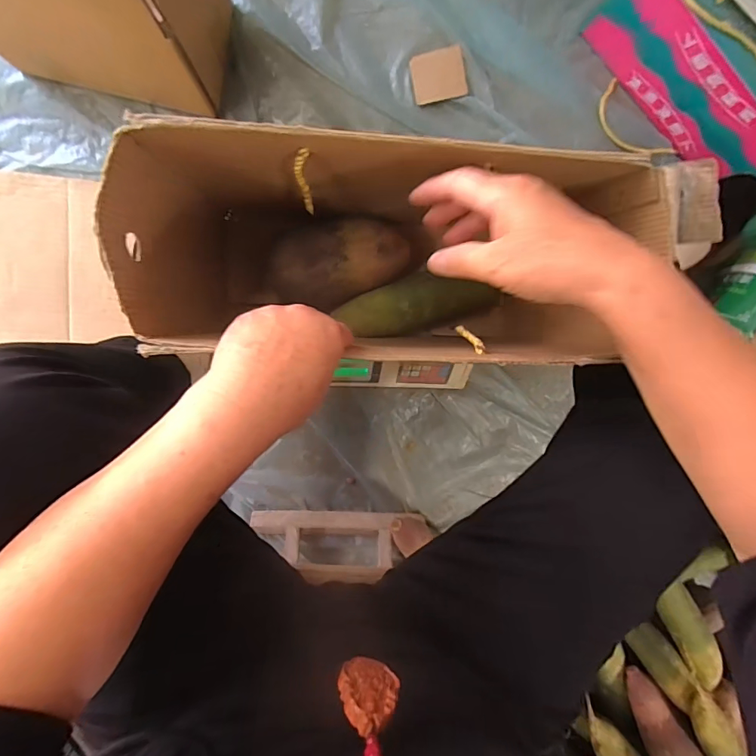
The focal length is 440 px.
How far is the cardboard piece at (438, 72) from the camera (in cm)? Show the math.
Edges: (410, 82), (465, 69)
True span ≈ 7.9 cm
Apparent span = sqrt((465 - 410)^2 + (82 - 69)^2) = 57 px
Depth = focal length * true span / apparent span = 440 * 7.9 / 57 = 61.0 cm
